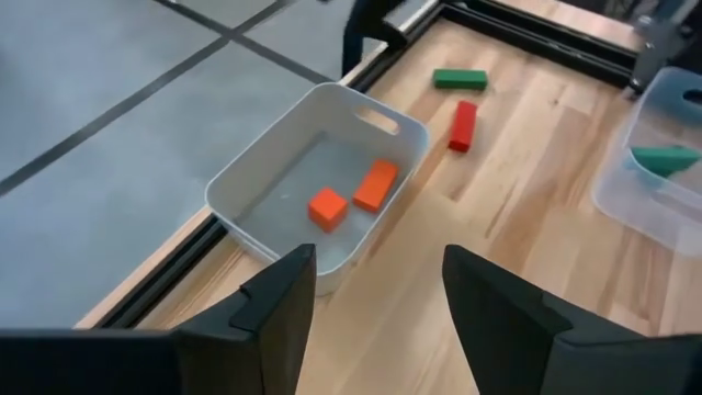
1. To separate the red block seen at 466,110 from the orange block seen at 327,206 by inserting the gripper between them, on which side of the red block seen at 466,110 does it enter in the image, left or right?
left
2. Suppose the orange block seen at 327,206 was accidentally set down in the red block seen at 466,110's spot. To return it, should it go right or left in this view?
left
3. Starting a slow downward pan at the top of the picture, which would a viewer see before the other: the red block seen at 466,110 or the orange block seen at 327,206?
the red block
